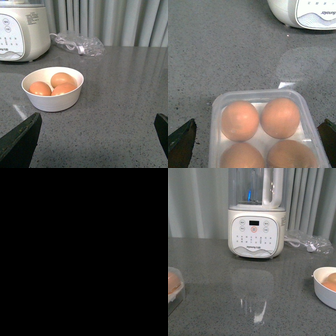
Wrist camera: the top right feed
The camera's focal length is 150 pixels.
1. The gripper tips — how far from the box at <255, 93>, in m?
About 0.057 meters.
